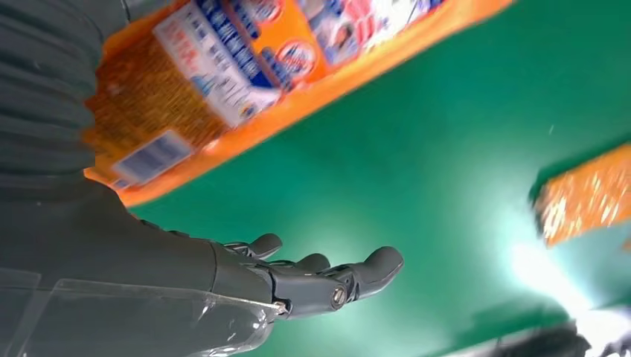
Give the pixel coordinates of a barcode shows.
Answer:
(155, 157)

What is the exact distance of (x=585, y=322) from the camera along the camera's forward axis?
1.724 ft
